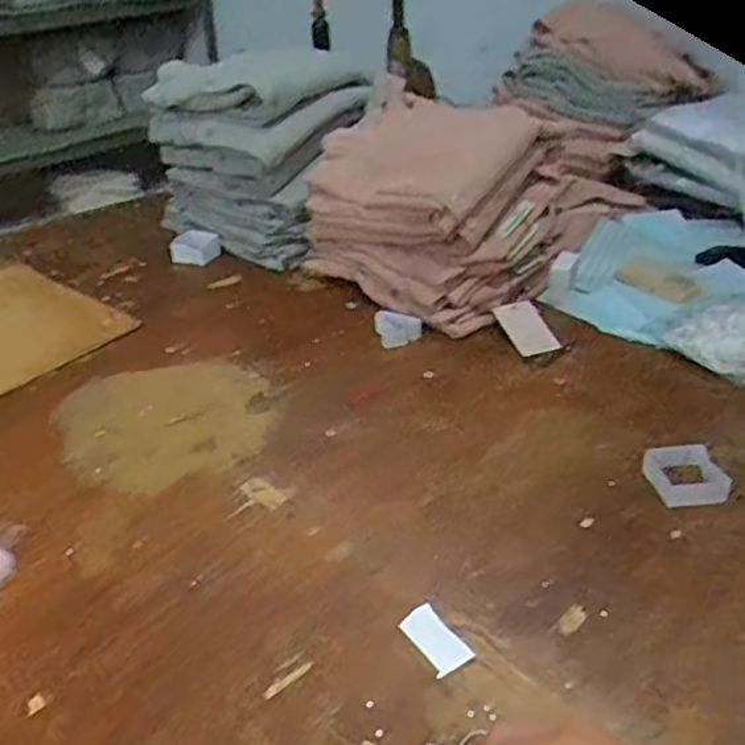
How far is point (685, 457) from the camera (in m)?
0.65
